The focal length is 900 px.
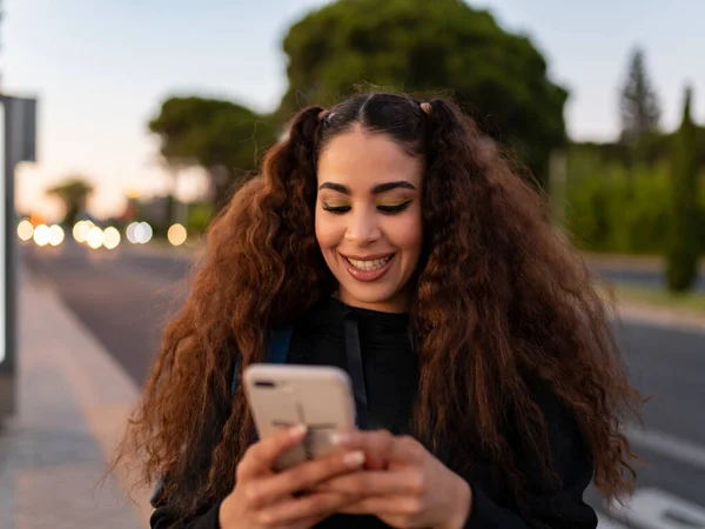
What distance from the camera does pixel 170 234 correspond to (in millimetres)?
76750

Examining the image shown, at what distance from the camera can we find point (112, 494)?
4.49 metres

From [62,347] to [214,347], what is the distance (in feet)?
30.2

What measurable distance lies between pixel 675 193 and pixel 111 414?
48.5ft

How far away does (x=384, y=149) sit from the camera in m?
1.69

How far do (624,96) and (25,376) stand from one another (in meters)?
60.2

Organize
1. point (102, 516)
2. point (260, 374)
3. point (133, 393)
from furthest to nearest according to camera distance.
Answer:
point (133, 393)
point (102, 516)
point (260, 374)

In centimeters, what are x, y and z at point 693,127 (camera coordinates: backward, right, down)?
(-1822, 688, -276)

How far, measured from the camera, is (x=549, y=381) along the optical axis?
173 cm

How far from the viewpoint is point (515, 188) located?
210 centimetres

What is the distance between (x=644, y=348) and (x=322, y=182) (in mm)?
10243

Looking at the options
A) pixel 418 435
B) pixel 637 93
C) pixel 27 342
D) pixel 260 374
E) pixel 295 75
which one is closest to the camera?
pixel 260 374

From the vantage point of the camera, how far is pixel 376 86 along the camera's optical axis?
2316 mm

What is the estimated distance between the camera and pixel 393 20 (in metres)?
28.1

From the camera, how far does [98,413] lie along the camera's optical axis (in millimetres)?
6711

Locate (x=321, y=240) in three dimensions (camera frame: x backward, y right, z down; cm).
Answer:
(-177, -6, -5)

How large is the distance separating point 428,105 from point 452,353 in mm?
523

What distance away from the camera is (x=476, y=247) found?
181cm

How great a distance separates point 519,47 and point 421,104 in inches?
1163

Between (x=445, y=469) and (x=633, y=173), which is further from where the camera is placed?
(x=633, y=173)

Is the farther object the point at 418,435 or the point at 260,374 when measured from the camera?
the point at 418,435

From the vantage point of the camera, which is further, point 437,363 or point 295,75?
point 295,75

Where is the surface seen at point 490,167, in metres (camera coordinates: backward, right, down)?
(-1.99, 0.30, -0.21)
